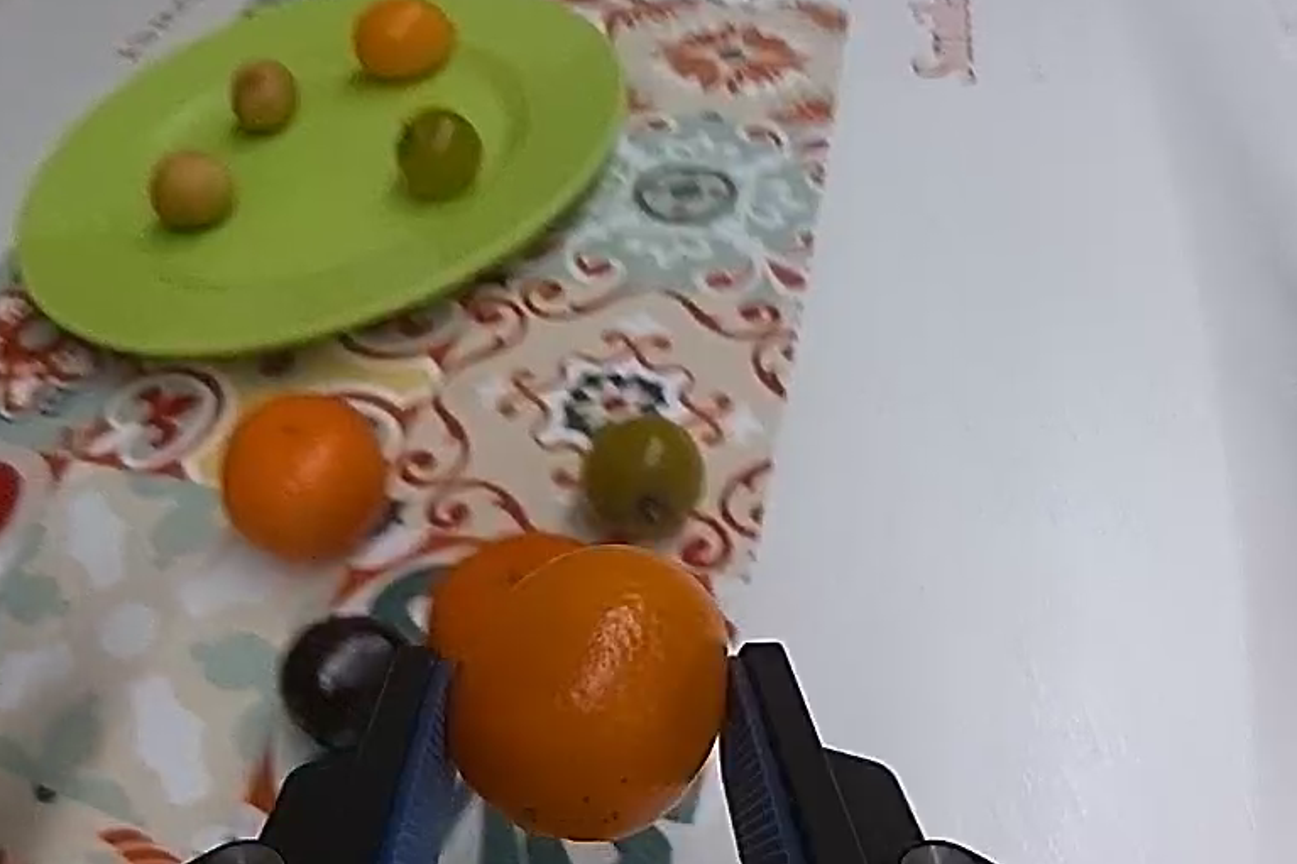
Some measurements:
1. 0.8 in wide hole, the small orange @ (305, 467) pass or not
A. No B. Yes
A
